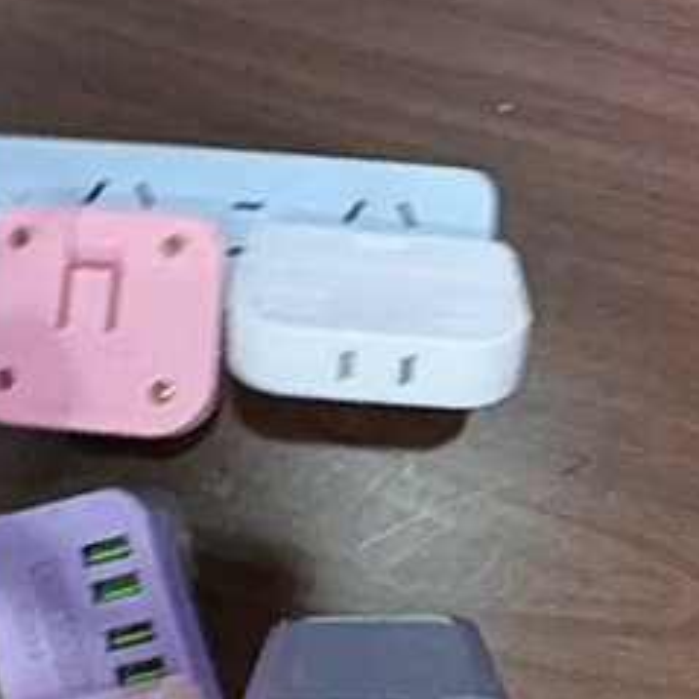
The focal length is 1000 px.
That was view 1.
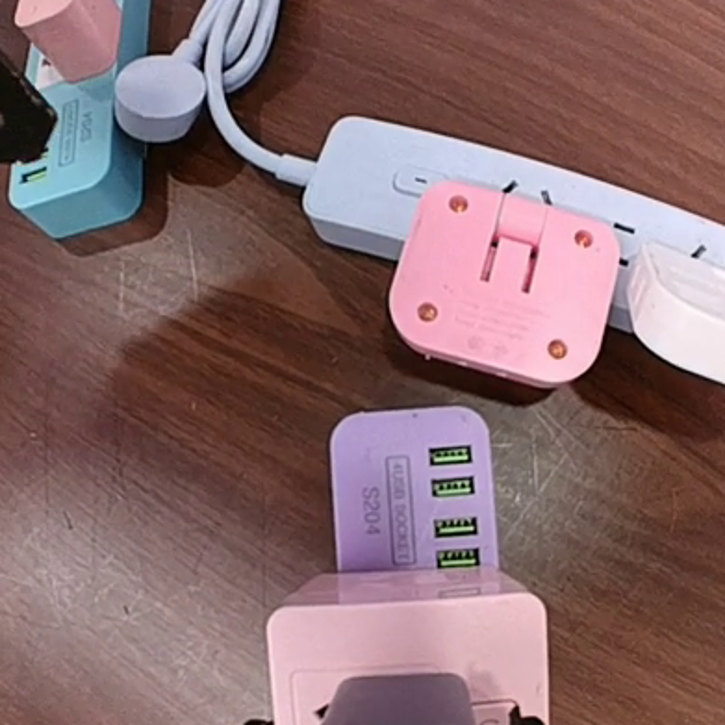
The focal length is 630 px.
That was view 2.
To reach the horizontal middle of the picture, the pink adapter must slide left.
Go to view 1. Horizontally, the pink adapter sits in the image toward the left.
